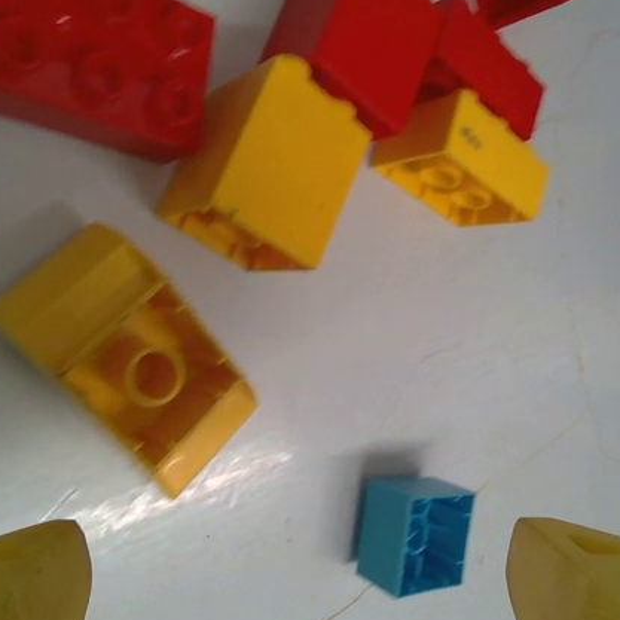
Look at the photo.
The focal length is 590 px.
Cropping steadily from the right border, which object starts losing pixels first: the single blue lego at (414, 534) or the tipped yellow lego at (124, 356)?
Answer: The single blue lego.
If they were matching objects, which would take up more pixels in this wrist-camera shot, the tipped yellow lego at (124, 356) or the single blue lego at (414, 534)?
Answer: The tipped yellow lego.
When shrinking the frame from the left edge only, which survives the crop longest, the tipped yellow lego at (124, 356) or the single blue lego at (414, 534)?
Answer: The single blue lego.
